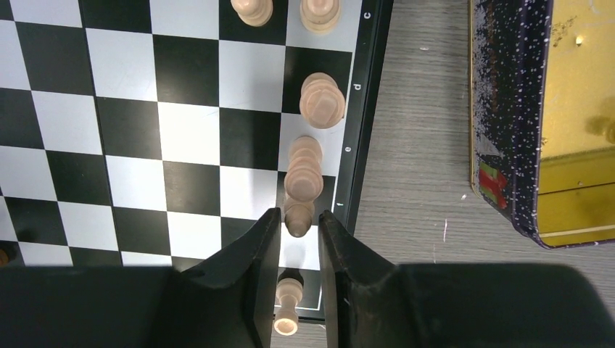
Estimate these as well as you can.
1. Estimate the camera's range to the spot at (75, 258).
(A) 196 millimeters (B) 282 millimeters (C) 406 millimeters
A
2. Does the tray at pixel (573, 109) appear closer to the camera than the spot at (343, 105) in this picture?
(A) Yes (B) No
B
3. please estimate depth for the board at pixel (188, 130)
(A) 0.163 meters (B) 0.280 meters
A
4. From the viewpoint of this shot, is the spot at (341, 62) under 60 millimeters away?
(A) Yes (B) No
B
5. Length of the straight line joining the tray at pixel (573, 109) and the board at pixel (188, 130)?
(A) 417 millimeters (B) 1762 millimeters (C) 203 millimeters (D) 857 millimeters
C
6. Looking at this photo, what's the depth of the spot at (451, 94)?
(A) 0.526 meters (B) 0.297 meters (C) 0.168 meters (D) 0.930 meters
C
